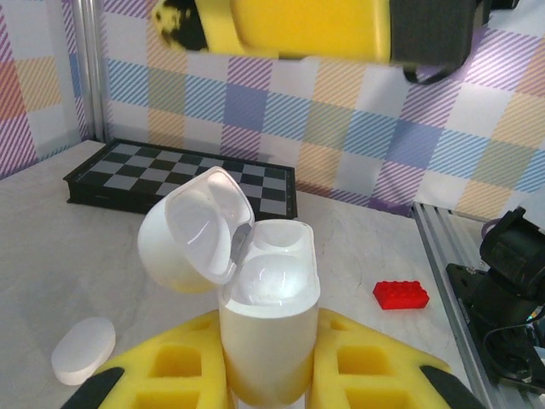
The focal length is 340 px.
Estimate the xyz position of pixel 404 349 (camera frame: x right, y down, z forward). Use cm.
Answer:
(2.7, 2.9, 6.7)

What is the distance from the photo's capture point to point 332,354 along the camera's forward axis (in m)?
0.065

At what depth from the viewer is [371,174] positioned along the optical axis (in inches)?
28.03

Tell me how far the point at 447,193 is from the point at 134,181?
2.009 ft

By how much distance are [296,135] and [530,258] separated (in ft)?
1.523

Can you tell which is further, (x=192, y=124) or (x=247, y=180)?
(x=192, y=124)

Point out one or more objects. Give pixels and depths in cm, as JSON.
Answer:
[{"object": "open charging case", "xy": [266, 333], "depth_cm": 6.0}]

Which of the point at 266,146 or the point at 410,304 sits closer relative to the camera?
the point at 410,304

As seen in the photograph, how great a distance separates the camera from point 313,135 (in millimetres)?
699

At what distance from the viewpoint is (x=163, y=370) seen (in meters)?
0.066

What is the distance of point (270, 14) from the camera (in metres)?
0.082

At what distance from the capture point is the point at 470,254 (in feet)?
1.876

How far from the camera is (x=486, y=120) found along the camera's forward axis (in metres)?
0.621

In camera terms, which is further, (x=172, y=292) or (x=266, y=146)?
(x=266, y=146)

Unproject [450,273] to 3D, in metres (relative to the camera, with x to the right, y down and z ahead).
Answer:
(0.280, 0.103, 0.507)

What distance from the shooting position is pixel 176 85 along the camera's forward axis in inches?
27.89

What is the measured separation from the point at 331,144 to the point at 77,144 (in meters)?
0.559

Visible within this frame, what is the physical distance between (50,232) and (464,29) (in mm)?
513
